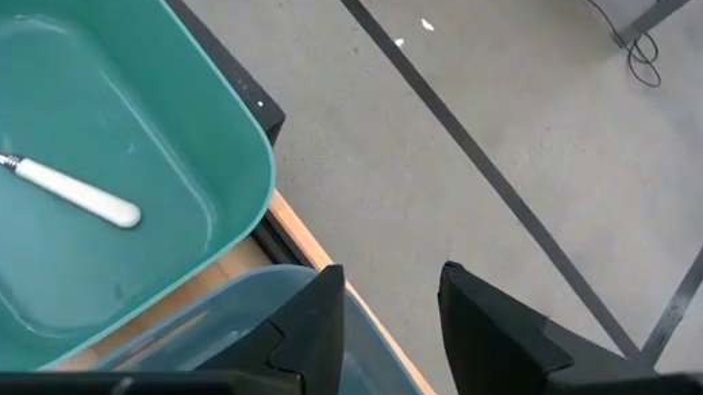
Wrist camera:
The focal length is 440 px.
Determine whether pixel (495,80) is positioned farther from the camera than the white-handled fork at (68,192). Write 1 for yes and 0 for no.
1

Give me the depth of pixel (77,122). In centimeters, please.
The depth is 33 centimeters.

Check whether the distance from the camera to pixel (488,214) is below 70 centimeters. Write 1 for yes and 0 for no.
0

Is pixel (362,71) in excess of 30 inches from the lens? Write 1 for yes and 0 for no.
1

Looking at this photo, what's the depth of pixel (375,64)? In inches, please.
The camera is 62 inches from pixel (375,64).

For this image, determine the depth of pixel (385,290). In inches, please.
Somewhere near 51 inches.

